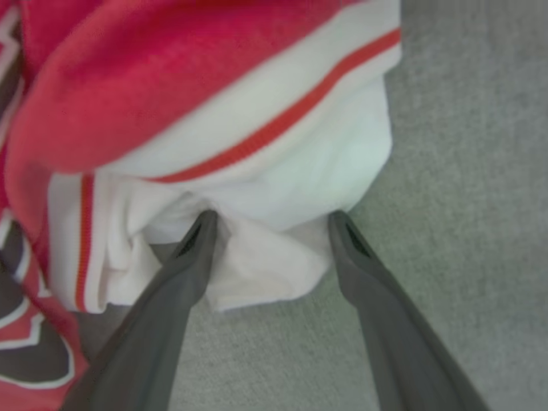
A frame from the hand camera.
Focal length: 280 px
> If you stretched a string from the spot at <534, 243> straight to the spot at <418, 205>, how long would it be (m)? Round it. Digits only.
0.04
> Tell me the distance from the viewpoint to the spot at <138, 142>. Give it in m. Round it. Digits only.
0.06
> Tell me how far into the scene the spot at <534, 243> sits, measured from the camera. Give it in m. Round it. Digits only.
0.09
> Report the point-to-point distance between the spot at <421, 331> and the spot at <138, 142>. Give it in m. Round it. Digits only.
0.08
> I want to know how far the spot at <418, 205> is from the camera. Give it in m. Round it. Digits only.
0.08
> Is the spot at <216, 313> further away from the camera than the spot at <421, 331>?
Yes.
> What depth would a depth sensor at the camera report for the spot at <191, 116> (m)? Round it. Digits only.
0.06
